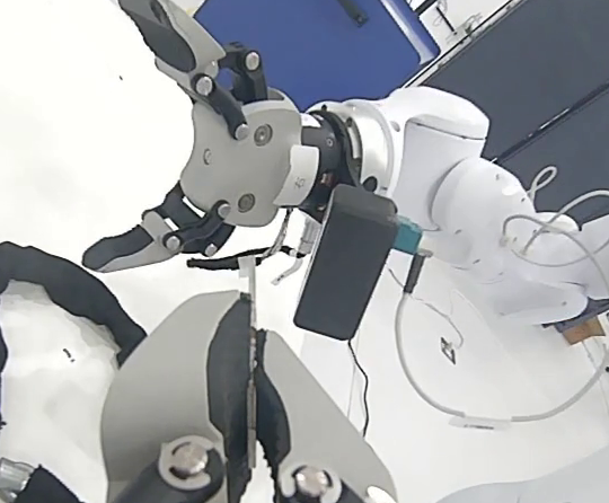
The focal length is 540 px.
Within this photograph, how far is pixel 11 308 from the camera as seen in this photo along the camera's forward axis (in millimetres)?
361

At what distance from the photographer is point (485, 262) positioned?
42.1cm

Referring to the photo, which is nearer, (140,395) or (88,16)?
(140,395)

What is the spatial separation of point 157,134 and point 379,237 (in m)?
0.465

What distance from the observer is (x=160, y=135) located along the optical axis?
653 millimetres

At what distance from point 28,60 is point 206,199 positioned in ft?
1.183

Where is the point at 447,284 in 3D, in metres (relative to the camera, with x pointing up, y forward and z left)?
(-0.207, 3.375, -0.865)

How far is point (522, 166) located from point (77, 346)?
13.256 ft

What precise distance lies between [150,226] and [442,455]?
2.192 m

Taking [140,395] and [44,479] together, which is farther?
[44,479]

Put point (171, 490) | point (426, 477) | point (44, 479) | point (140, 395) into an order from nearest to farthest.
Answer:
point (171, 490) → point (140, 395) → point (44, 479) → point (426, 477)

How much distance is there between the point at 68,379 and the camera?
361mm

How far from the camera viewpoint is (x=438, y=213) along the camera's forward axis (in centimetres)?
40.4

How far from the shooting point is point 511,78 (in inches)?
149.45

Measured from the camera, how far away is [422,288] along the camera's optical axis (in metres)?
3.038

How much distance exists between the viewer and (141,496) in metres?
0.077

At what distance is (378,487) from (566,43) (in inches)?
161.21

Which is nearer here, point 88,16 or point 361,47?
point 88,16

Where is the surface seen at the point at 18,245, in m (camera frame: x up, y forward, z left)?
(0.006, 0.375, 0.206)

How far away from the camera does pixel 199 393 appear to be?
0.330 ft

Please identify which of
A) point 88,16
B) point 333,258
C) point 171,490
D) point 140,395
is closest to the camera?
point 171,490

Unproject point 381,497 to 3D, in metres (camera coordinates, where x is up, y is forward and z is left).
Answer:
(-0.040, 0.085, -0.013)

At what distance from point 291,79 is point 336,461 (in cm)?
120.2
